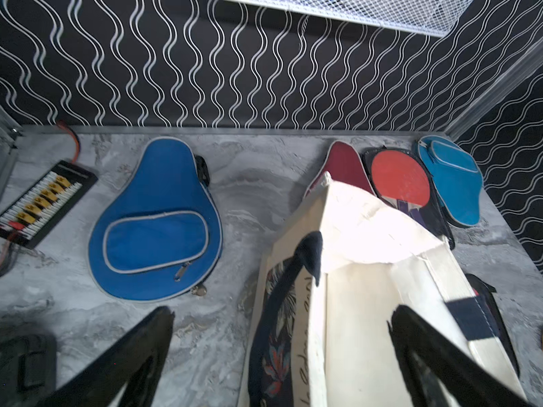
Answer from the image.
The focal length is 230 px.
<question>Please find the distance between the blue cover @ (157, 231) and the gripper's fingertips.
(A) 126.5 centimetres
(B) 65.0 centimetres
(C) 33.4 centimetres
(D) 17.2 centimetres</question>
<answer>C</answer>
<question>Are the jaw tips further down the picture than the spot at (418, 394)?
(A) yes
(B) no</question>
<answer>B</answer>
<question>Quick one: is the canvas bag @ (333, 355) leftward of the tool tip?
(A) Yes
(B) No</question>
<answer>B</answer>
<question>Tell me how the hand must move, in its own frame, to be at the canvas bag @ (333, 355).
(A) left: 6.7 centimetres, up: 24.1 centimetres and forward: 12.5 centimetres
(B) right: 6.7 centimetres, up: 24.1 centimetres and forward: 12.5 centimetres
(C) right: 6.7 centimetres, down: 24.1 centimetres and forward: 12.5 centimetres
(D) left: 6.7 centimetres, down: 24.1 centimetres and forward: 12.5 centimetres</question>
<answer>C</answer>
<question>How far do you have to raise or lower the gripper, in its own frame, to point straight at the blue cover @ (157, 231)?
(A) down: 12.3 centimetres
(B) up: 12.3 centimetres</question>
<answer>A</answer>
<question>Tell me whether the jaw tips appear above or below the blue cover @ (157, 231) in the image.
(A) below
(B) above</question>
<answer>A</answer>
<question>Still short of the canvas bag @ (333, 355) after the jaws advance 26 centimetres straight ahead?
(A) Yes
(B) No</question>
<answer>B</answer>
